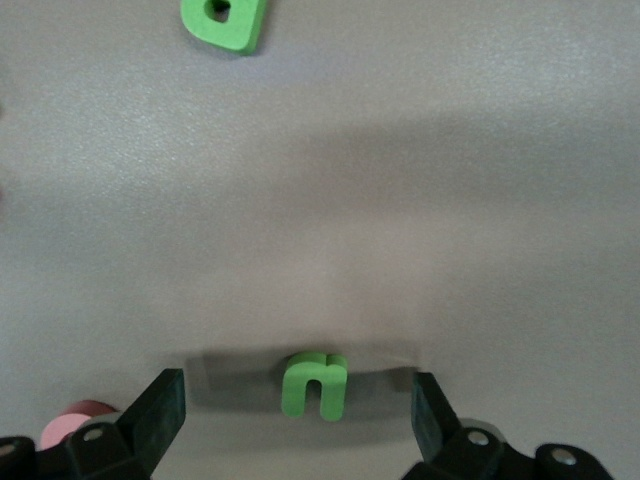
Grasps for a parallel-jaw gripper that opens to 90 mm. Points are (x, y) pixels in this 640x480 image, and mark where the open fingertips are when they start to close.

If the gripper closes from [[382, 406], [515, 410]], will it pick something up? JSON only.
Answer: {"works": false, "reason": "misses"}

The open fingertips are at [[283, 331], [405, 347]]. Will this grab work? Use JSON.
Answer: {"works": false, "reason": "slips"}

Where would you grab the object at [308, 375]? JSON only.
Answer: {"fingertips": [[256, 376], [374, 386]]}

